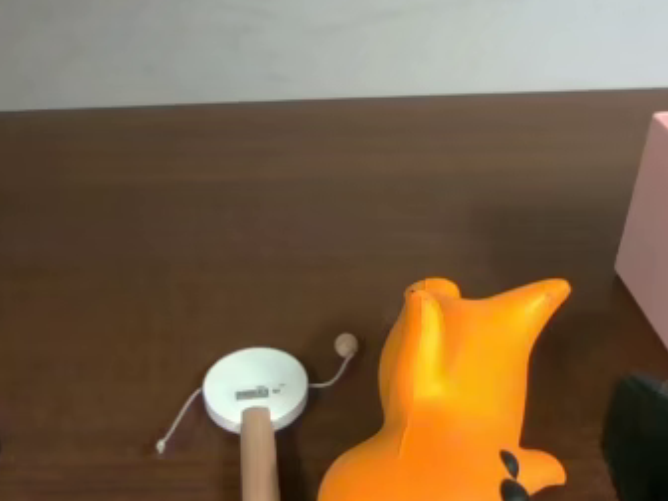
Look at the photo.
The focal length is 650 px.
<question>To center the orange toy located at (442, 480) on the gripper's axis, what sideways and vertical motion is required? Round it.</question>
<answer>0.05 metres to the right / 0.10 metres down</answer>
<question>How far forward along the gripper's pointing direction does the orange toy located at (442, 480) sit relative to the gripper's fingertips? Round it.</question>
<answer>0.07 metres</answer>
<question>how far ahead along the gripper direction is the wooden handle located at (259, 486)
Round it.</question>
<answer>0.11 metres</answer>
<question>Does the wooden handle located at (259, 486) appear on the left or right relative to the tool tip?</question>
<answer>Left</answer>
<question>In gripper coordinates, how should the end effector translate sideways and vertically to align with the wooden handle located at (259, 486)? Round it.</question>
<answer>0.02 metres to the left / 0.15 metres down</answer>
